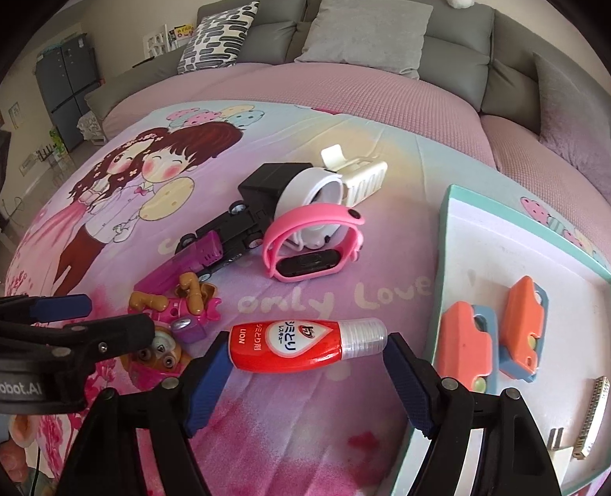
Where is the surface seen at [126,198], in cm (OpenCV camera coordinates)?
(-21.7, -6.6, 22.9)

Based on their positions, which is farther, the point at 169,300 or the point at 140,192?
the point at 140,192

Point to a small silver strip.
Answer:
(593, 417)

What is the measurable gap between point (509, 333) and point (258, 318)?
16.0 centimetres

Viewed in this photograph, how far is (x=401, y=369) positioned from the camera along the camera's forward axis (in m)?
0.084

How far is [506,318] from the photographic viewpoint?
11.3 centimetres

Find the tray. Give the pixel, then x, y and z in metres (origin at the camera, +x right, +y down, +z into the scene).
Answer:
(444,245), at (0.088, -0.004, 0.135)

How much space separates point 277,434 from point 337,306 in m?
0.084

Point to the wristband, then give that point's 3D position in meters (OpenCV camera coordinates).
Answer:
[315,245], at (0.007, -0.002, 0.168)

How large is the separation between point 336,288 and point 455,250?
0.099 m

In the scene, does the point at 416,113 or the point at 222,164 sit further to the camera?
the point at 416,113

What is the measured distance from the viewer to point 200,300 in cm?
12.9

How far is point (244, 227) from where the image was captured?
15.3 cm

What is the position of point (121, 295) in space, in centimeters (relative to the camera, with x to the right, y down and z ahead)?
(-15.0, 3.4, 15.1)

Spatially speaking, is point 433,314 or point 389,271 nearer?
point 433,314

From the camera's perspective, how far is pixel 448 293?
14.0 cm

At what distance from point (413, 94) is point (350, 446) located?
1.976ft

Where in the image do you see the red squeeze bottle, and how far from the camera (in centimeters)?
[299, 340], 9.9 centimeters

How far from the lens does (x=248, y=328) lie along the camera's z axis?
0.345 feet

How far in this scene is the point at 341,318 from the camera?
13.9cm

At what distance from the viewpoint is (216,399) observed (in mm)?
79
